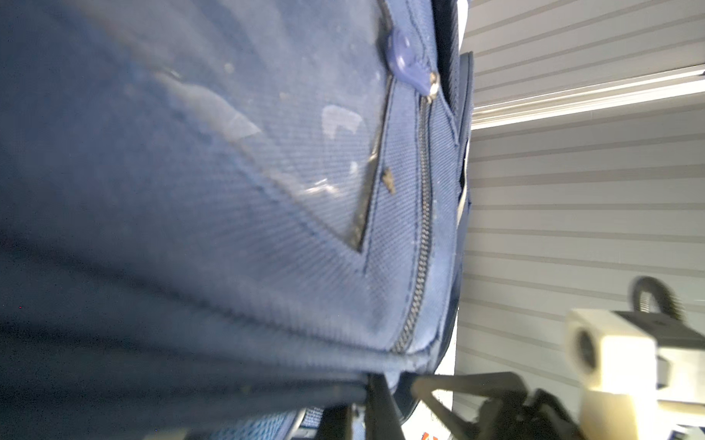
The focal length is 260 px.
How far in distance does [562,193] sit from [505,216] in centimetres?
12.0

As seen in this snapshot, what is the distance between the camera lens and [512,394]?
17.5 centimetres

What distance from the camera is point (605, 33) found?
42.5cm

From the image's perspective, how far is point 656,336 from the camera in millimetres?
113

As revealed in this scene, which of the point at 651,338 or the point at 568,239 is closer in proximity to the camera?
the point at 651,338

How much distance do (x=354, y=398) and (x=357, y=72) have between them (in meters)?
0.090

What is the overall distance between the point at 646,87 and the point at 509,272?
1.403ft

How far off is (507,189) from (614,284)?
0.267 meters

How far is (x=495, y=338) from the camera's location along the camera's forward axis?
0.596 meters

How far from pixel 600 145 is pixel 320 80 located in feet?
2.390

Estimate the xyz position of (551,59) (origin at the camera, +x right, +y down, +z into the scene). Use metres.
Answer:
(0.387, -0.292, 0.495)

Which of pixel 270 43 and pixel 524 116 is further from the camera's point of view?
pixel 524 116

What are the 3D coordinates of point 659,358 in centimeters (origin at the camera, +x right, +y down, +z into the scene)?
(14.4, 6.1, 11.7)

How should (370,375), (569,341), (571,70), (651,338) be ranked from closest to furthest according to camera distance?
1. (370,375)
2. (651,338)
3. (569,341)
4. (571,70)

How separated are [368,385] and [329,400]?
1.2 cm

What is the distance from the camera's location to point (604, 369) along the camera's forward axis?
0.121 meters

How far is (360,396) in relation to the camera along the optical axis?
7.4cm

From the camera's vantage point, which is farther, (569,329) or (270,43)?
(569,329)

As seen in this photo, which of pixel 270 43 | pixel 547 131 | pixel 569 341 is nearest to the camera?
pixel 270 43

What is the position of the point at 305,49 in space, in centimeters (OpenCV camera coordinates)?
(-1.1, -3.8, 6.2)

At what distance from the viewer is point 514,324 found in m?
0.578

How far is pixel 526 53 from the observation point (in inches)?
19.44

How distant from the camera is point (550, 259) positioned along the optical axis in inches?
22.05
